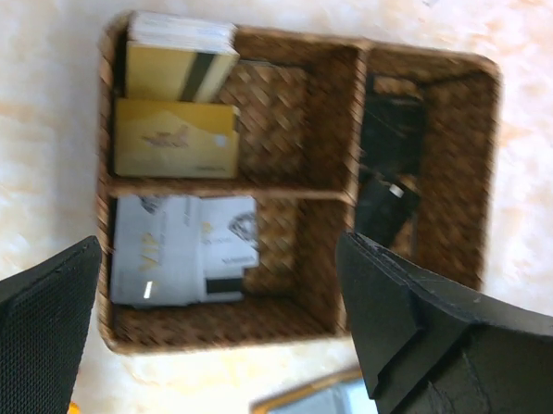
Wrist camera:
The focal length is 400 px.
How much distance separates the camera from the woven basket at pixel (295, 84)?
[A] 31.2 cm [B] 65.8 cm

A

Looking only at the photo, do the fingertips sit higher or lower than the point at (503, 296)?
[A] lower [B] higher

B

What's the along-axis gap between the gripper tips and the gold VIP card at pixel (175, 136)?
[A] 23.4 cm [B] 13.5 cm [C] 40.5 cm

B

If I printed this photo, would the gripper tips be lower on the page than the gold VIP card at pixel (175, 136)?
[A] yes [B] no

A

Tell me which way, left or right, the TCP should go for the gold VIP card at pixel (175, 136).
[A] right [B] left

B

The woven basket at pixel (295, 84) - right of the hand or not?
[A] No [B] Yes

B

